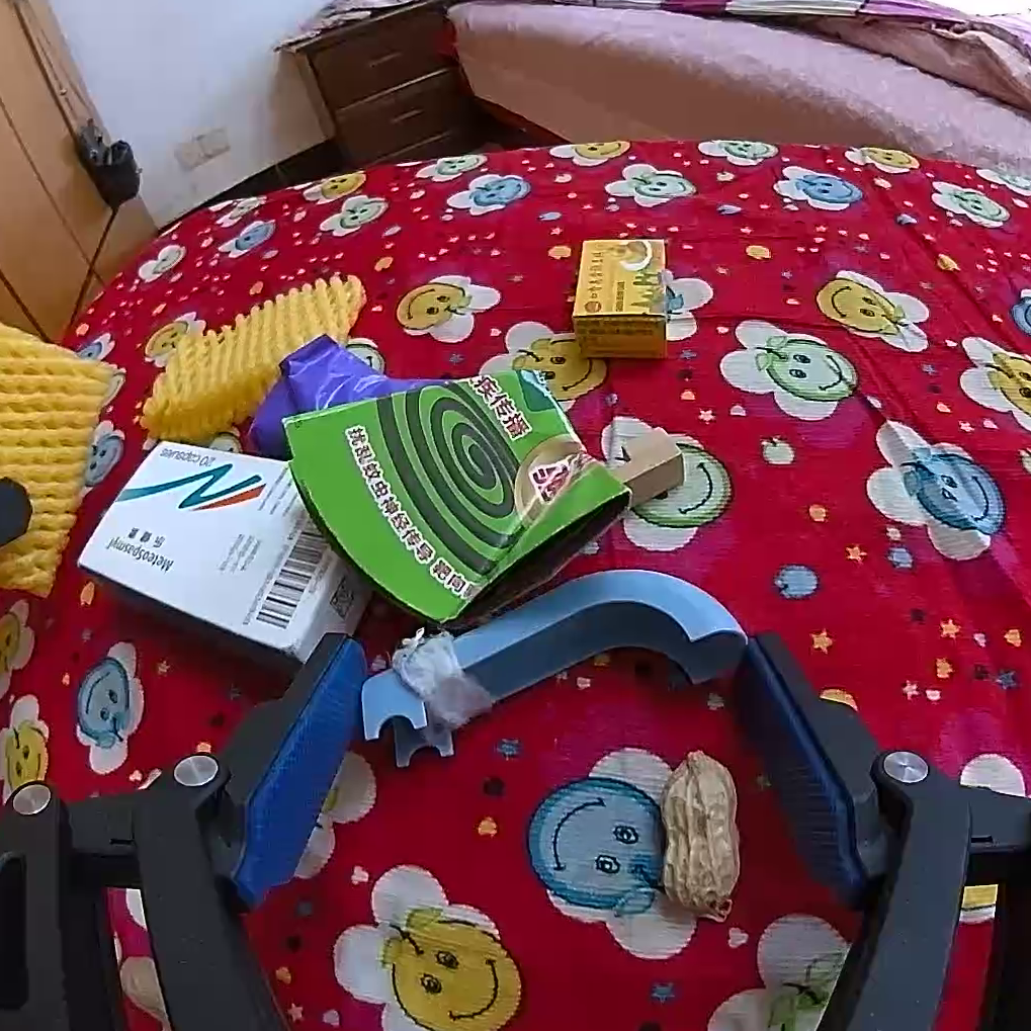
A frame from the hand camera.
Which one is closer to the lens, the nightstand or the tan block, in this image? The tan block, I think.
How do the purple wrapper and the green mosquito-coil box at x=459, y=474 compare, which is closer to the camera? Should be the green mosquito-coil box.
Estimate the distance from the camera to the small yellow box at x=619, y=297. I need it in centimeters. Maybe 18 cm.
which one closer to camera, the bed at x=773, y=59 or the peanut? It looks like the peanut is nearer.
